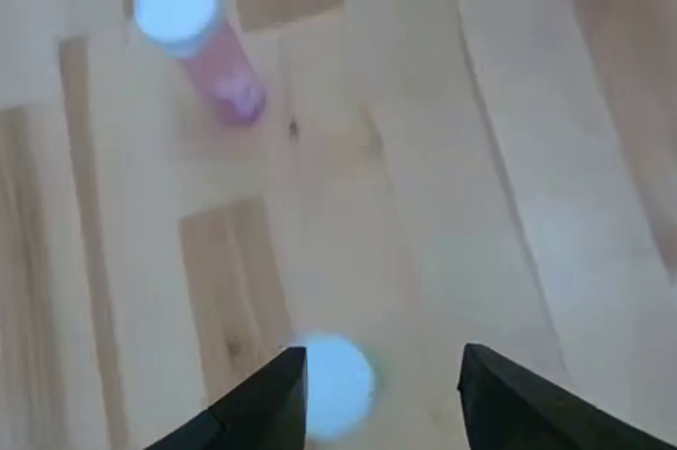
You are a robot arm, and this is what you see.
> I need the approach-axis distance from the fingertips to the pink medicine bottle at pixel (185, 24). (Unit: cm)
Approximately 7.6 cm
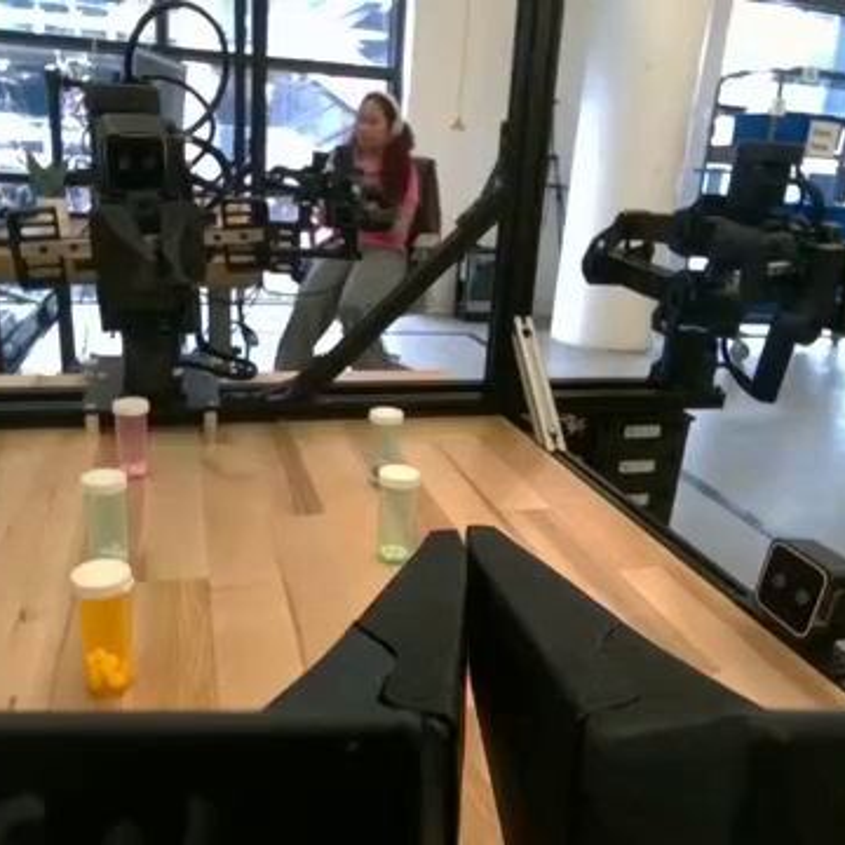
> I need the approach-axis distance from the fingertips to the white cap at pixel (104, 576). (Unit: cm)
Approximately 20.9 cm
